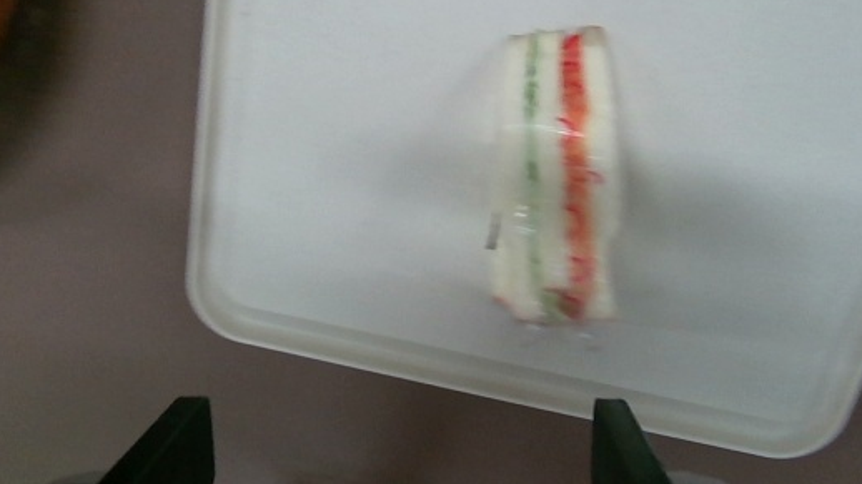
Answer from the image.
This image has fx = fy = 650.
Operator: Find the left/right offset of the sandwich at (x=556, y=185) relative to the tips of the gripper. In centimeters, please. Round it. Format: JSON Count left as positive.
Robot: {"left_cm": -6}
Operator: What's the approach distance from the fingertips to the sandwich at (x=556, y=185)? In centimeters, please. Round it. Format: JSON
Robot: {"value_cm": 14}
